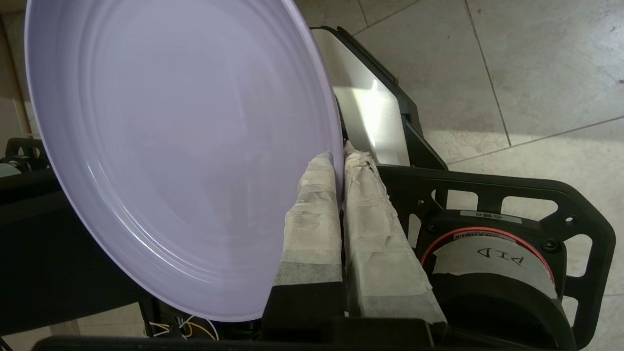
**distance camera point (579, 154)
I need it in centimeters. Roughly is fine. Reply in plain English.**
That's 57 centimetres.

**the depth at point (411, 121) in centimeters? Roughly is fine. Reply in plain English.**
About 48 centimetres.

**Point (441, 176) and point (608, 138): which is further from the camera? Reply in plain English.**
I'd go with point (608, 138).

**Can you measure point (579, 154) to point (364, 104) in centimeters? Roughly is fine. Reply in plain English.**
Roughly 43 centimetres.

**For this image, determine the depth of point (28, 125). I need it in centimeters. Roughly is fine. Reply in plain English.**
That's 137 centimetres.

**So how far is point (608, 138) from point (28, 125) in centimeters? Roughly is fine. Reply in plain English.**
Straight line: 196 centimetres.

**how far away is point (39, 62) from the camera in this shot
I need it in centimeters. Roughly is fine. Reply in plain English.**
I'd say 18 centimetres.

